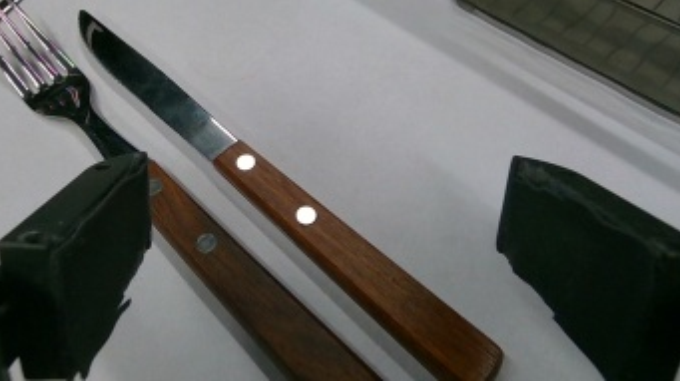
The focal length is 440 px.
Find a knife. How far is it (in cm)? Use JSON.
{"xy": [455, 352], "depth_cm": 10.5}
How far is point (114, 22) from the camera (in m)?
0.196
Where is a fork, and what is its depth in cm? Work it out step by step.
Location: (50, 86)
Edges: (28, 105), (74, 64)
Span in the image = sqrt((74 - 28)**2 + (105 - 64)**2) = 62 px
Physical span ~ 2.5 cm
Depth = focal length * physical span / span in the image = 440 * 2.5 / 62 = 17.7 cm
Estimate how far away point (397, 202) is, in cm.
13.9
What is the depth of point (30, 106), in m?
0.166
